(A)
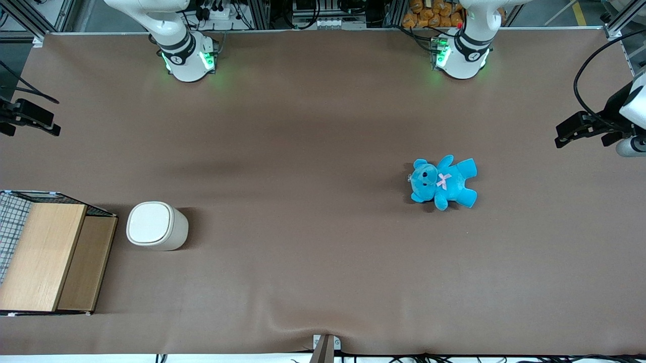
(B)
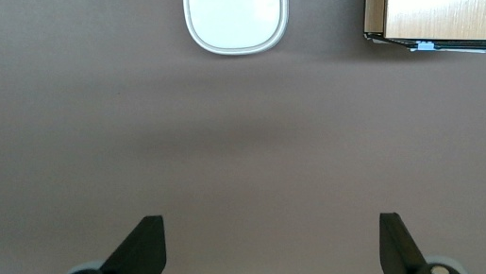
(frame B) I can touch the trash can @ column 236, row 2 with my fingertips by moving 71 mm to the left, 118 mm up and 323 mm forward.
